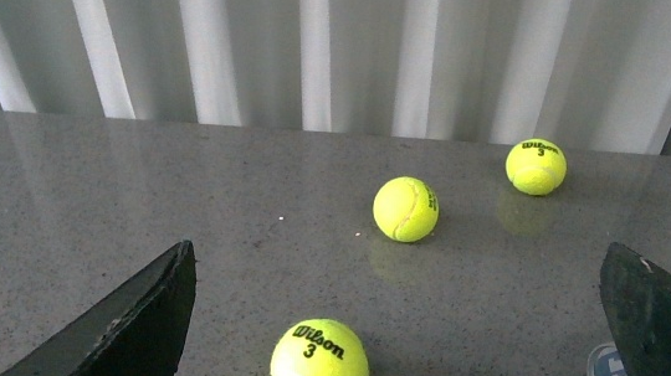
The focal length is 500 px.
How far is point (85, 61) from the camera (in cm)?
71.4
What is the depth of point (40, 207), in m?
0.545
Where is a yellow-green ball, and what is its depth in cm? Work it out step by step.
Pixel: (536, 160)
Opposite edges: (506, 167), (566, 167)
Span in the image = 566 - 506 = 60 px
Physical span ≈ 6.8 cm
Distance = focal length * physical span / span in the image = 500 * 6.8 / 60 = 56.7 cm
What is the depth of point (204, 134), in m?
0.704
